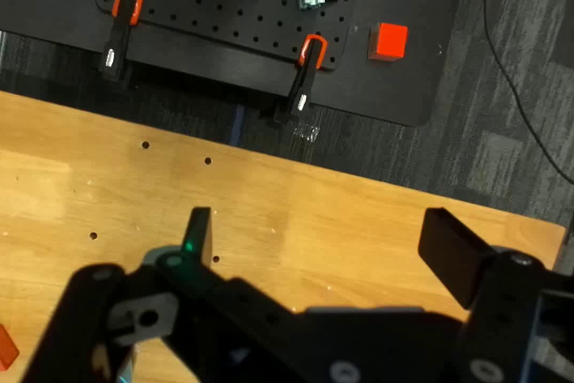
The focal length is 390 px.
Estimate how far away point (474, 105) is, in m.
1.382
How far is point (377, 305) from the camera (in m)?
0.565
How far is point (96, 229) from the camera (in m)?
0.500
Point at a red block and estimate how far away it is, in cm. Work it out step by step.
Pixel: (388, 33)
Edges: (385, 60), (390, 24)
Size in pixels = √((390 − 385)² + (60 − 24)²) = 36 px
Physical size ≈ 4.4 cm
Distance from the camera = focal length × physical size / size in pixels = 390 × 4.4 / 36 = 47.7 cm
